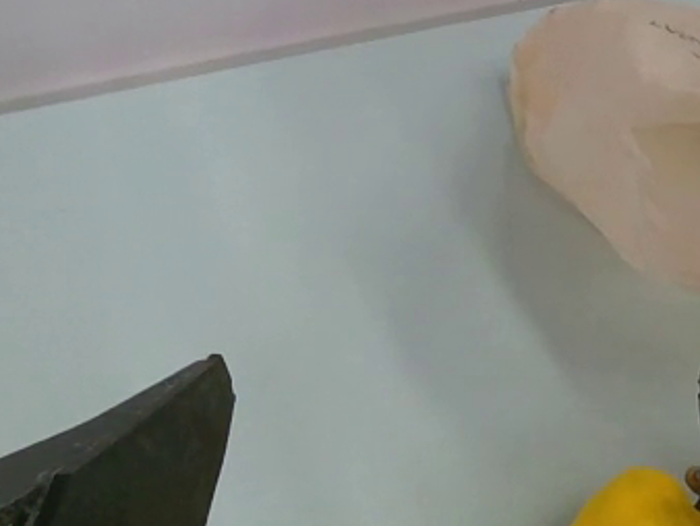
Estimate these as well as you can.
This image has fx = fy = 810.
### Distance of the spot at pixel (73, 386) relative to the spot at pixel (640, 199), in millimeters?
350 mm.

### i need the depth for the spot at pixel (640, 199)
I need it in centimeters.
38 cm.

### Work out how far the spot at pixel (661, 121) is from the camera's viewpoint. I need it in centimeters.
36 cm.

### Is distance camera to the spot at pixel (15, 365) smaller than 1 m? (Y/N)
Y.

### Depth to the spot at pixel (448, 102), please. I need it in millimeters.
679 mm.

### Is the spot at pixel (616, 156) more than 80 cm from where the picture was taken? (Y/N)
N.

